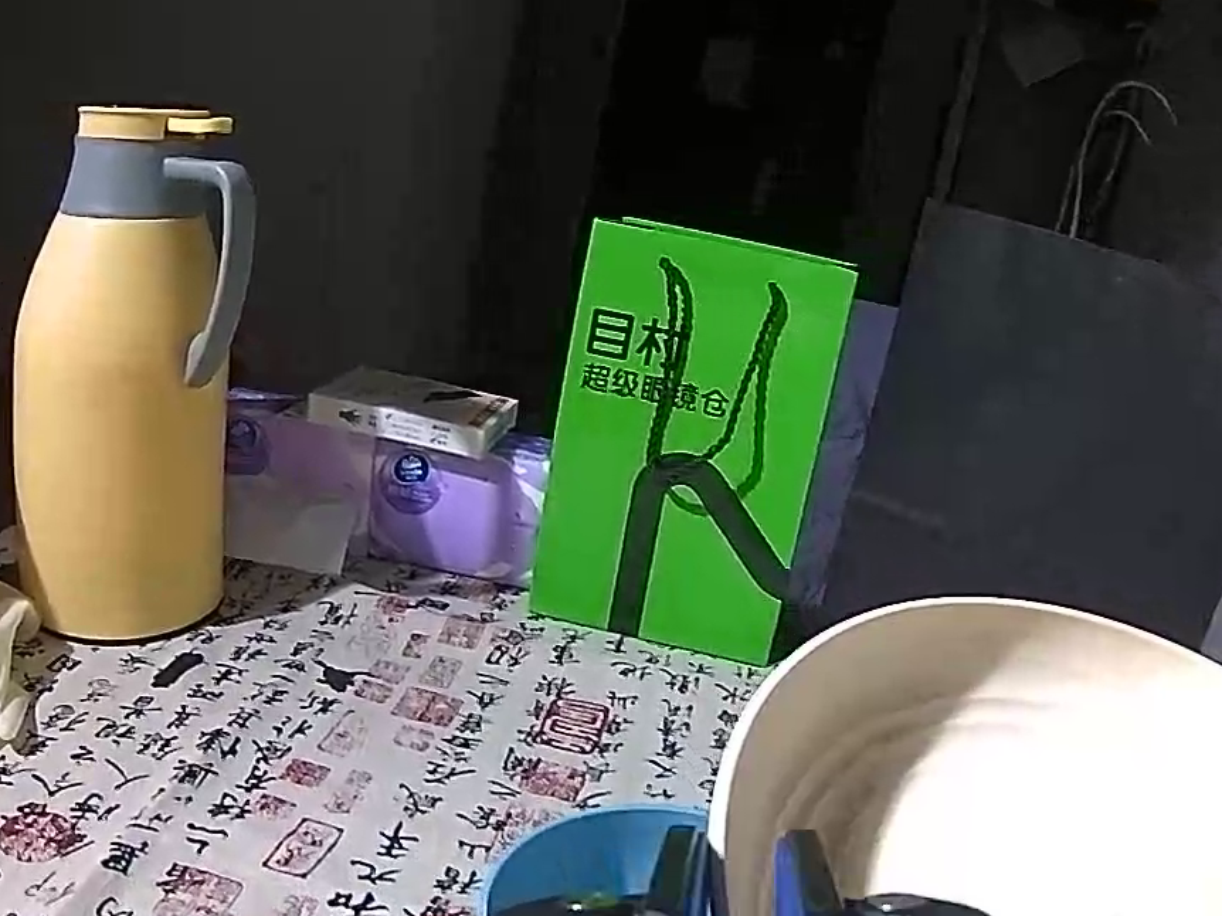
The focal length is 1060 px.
How wide must the gripper open to fit around the green paper bag? Give it in millimetres. Tell me briefly.
171 millimeters

What's the depth of the green paper bag in this frame? Give it in millimetres. Tell me briefly.
Looks like 665 millimeters.

What is the true 3D distance from the green paper bag at (708, 343) to the tall yellow flask at (132, 305)? Give it in millimetres. Tell me briefly.
That's roughly 355 millimeters.

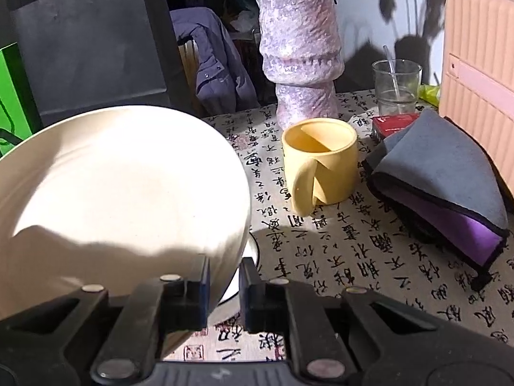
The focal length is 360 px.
How wide must the gripper open to fit around the yellow cup? Give it in millimetres. Tell me briefly.
92 millimeters

What's the depth of the yellow cup in this frame? Give it in millimetres. Tell me briefly.
Looks like 402 millimeters.

What is the true 3D distance from the yellow cup at (321, 155) to the purple vase at (300, 48)? Give it in millimetres. Tell me briefly.
That's roughly 205 millimeters.

